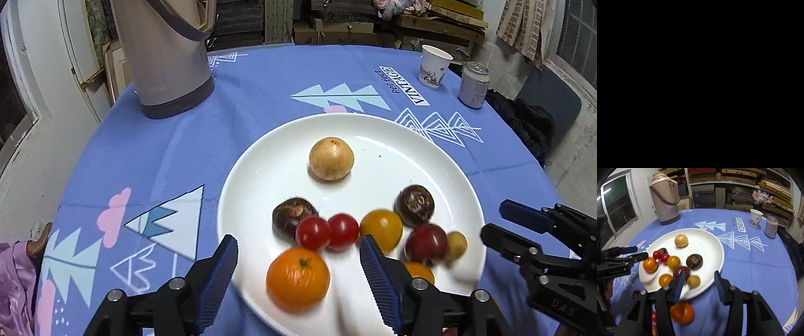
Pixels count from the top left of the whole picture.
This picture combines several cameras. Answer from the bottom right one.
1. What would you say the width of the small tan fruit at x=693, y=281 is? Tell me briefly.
Looks like 1 inch.
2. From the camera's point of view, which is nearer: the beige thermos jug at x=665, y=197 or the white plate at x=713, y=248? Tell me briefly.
The white plate, it seems.
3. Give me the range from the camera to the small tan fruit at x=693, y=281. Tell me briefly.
Roughly 6 inches.
